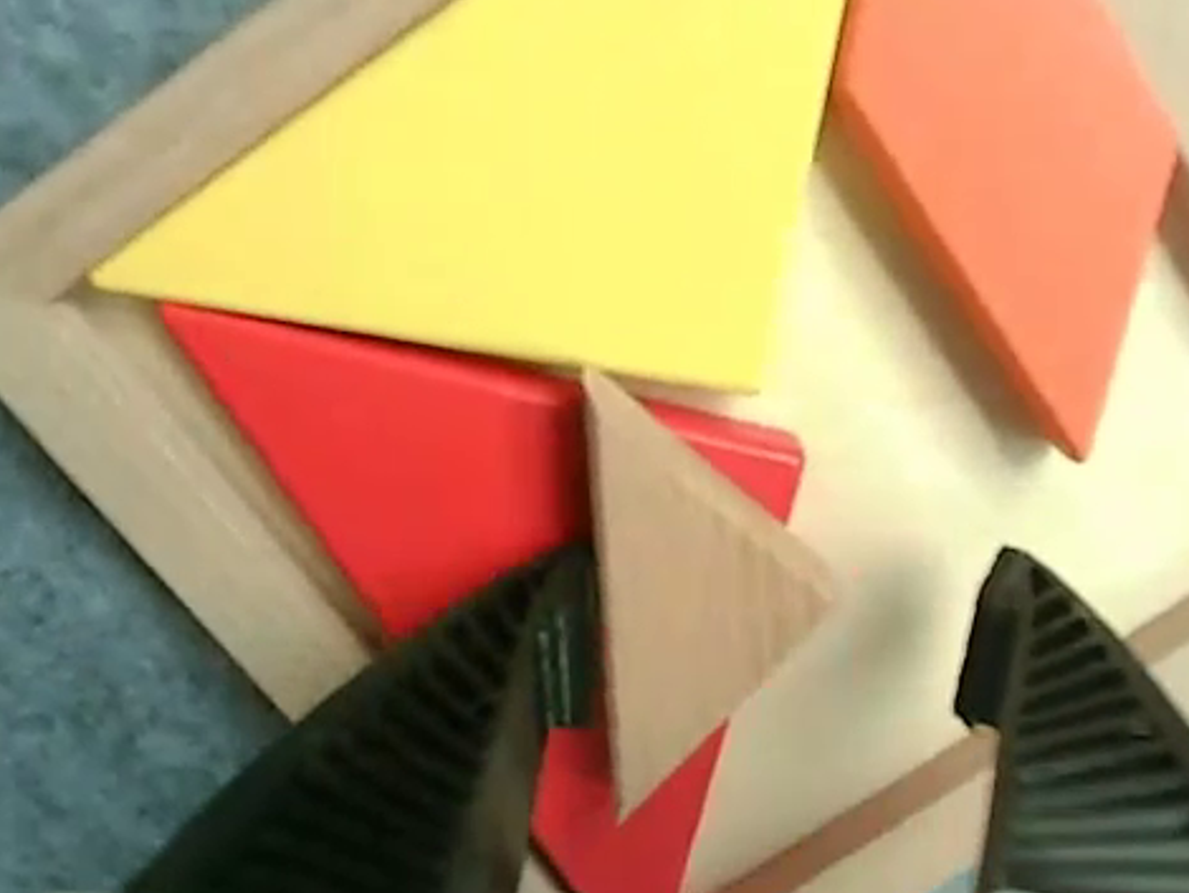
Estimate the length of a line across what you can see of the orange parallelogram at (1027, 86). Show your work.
Real size ~ 2.7 cm
Edges: (876, 174), (1119, 34)
Apparent size = sqrt((1119 - 876)**2 + (174 - 34)**2) = 280 px
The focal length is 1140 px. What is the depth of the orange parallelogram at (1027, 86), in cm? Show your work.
Depth = focal length * real size / apparent size = 1140 * 2.7 / 280 = 11.0 cm
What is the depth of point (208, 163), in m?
0.111
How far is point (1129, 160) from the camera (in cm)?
11.6
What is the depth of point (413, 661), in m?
0.101
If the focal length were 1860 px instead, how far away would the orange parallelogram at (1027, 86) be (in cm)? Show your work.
Depth = focal length * real size / apparent size = 1860 * 2.7 / 280 = 17.9 cm
